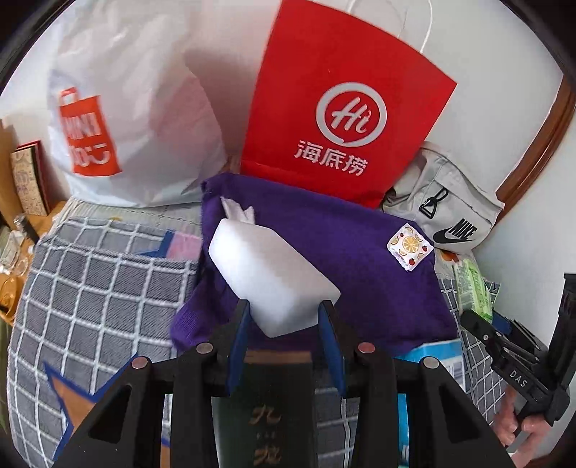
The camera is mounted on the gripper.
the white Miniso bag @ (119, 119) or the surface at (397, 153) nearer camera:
The white Miniso bag @ (119, 119).
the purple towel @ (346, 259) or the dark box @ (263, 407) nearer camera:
The dark box.
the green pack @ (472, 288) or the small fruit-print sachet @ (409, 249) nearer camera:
The green pack.
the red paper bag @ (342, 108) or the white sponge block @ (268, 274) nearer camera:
The white sponge block.
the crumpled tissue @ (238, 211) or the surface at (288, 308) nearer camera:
The surface at (288, 308).
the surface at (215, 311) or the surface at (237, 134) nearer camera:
The surface at (215, 311).
